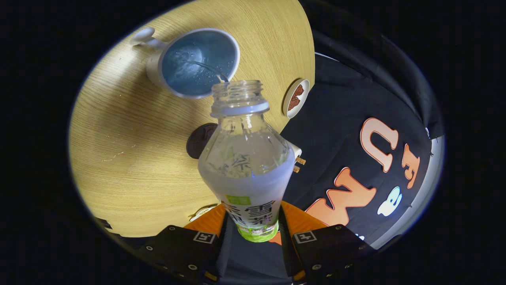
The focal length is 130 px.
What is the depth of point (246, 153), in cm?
6.9
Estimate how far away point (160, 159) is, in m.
0.213
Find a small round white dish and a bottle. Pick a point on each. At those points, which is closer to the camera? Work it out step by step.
Small round white dish: pixel (303, 82), depth ≈ 40.6 cm
Bottle: pixel (246, 159), depth ≈ 6.8 cm
Compare the depths: 6.8 < 40.6
Closer: bottle
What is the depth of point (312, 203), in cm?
52.9
